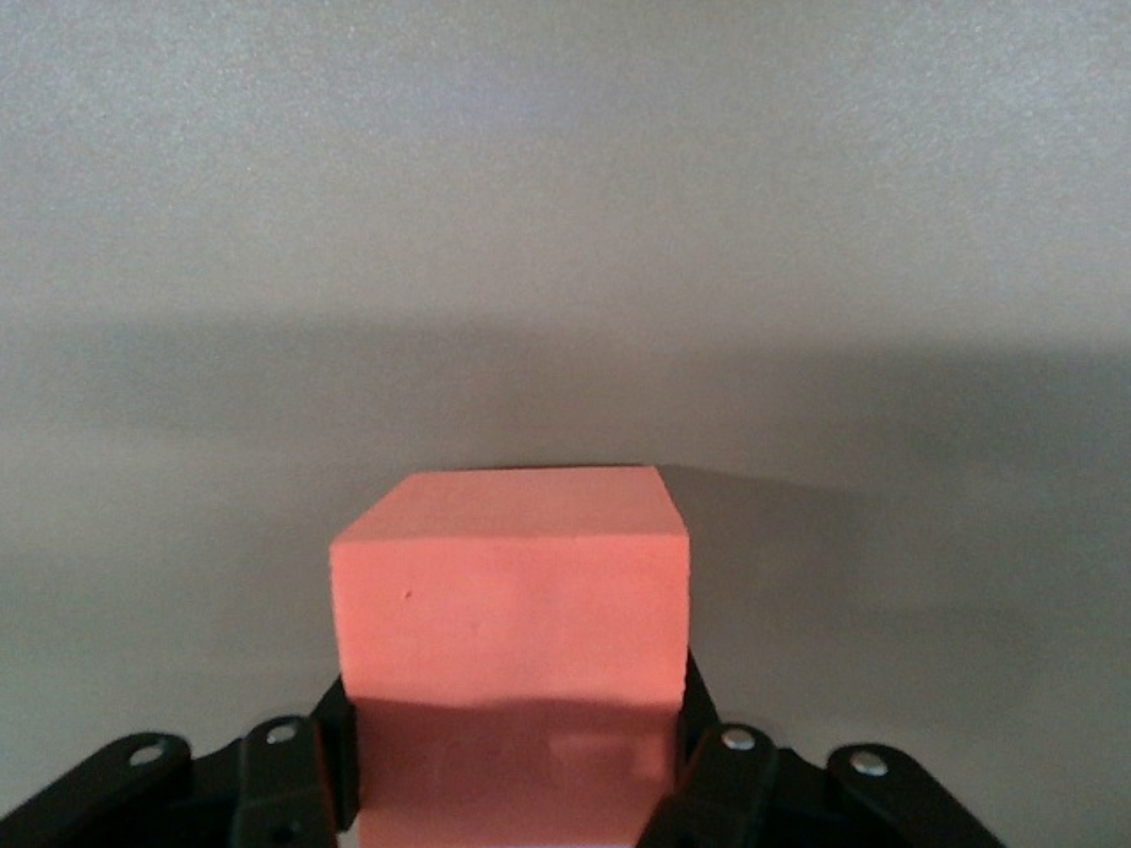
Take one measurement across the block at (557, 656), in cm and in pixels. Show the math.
Actual size ≈ 6.0 cm
Edges: (342, 661), (684, 654)
Size in pixels = sqrt((684 - 342)^2 + (661 - 654)^2) = 342 px
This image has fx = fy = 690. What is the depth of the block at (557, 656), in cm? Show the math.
Distance = focal length * actual size / size in pixels = 690 * 6.0 / 342 = 12.1 cm
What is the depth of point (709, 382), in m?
0.167
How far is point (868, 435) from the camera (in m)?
0.169
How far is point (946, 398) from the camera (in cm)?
16.6
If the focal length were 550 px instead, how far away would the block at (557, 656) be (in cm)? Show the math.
Distance = focal length * actual size / size in pixels = 550 * 6.0 / 342 = 9.6 cm
